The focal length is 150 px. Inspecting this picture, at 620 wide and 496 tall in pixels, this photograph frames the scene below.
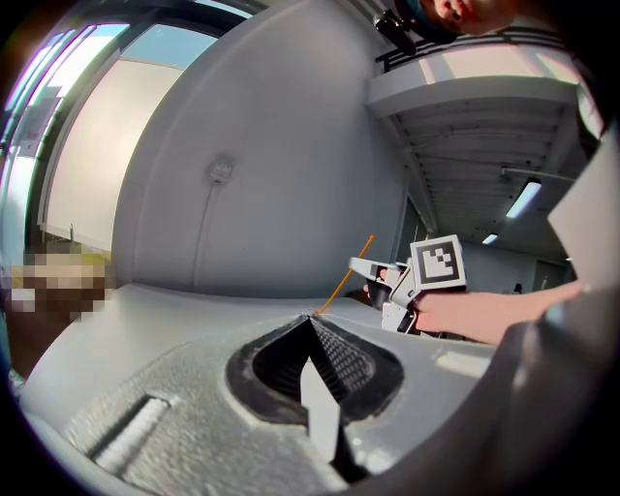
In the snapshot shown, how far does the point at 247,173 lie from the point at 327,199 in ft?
1.63

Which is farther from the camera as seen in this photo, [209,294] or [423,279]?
[209,294]

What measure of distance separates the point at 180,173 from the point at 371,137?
4.678ft

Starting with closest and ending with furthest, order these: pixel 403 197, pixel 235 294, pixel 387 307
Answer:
pixel 387 307 < pixel 235 294 < pixel 403 197

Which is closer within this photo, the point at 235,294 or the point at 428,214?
the point at 235,294

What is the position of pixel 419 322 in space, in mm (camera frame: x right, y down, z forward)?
(166, 115, 176)

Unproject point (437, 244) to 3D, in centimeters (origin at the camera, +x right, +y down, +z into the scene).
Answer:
(16.7, -0.2, 15.7)

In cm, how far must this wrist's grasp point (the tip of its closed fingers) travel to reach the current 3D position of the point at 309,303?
67.4

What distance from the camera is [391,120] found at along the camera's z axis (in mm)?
1073

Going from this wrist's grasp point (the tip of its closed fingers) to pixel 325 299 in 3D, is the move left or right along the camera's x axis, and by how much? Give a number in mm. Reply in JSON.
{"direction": "right", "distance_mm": 88}

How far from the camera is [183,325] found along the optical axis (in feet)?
0.96

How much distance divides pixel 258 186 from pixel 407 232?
113.39 inches

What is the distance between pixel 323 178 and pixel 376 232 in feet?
2.66

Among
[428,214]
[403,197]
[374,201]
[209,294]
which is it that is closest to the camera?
[209,294]

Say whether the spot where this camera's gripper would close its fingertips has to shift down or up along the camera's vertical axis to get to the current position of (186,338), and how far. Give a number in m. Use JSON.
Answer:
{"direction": "down", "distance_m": 0.169}

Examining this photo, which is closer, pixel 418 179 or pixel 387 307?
pixel 387 307

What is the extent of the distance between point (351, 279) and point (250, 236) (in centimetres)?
88.7

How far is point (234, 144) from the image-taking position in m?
0.52

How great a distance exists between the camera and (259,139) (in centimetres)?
57.5

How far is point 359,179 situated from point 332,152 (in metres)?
0.33

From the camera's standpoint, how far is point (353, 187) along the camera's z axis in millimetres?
1021

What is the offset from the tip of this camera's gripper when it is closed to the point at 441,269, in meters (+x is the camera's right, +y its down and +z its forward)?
(0.159, -0.024, 0.039)

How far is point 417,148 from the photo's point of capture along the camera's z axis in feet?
4.84

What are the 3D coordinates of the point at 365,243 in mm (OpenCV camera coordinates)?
(492, -24, 1248)

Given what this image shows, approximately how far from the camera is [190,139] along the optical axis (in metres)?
0.41

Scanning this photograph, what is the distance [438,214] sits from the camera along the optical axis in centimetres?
309.2

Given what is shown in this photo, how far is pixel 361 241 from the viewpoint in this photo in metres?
1.20
